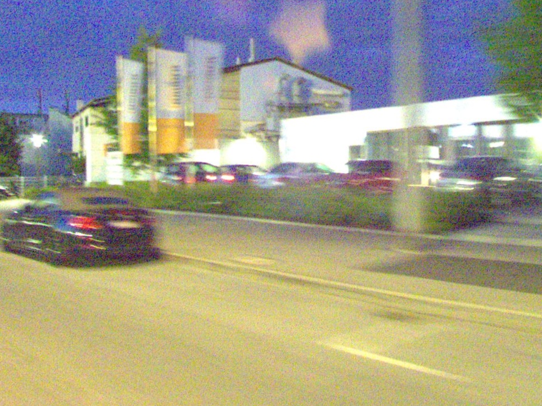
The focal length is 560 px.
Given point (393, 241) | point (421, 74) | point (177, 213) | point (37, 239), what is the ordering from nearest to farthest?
point (421, 74) < point (393, 241) < point (37, 239) < point (177, 213)

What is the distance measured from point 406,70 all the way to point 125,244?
5825mm

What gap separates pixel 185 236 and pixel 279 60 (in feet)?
150

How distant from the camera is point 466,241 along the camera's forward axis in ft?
36.7

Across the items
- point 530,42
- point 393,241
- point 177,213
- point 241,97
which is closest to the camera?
point 393,241

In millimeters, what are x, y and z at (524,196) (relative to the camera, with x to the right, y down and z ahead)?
(7646, -169, 16411)

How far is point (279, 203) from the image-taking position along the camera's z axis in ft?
51.9

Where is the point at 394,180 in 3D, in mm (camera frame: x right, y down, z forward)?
(4312, -779, 19247)

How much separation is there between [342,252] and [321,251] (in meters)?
0.47

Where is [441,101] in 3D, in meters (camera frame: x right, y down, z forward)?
(8.58, -4.93, 27.32)

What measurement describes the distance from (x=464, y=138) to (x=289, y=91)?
3224 centimetres

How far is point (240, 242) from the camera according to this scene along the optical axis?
12.6 m

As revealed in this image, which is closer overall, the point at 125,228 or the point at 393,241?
the point at 125,228

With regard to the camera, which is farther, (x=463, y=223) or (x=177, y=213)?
(x=177, y=213)

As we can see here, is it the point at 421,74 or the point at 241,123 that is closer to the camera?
the point at 421,74

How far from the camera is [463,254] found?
9.69m

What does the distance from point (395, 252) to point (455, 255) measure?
43.9 inches

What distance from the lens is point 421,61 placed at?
9807 mm

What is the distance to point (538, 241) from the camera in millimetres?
10111

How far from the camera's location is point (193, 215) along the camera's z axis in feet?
60.6

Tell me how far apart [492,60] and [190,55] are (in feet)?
35.7

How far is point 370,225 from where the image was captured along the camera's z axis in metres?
13.5

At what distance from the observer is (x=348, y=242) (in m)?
11.7
